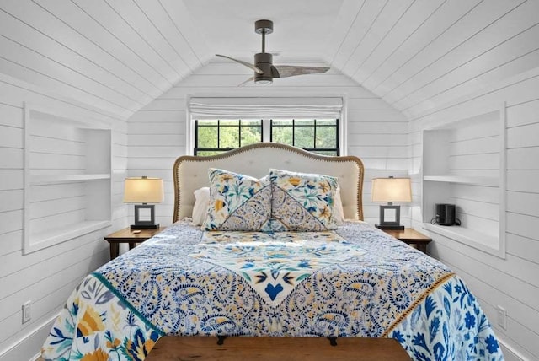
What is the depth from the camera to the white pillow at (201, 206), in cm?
354.1
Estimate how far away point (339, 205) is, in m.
3.58
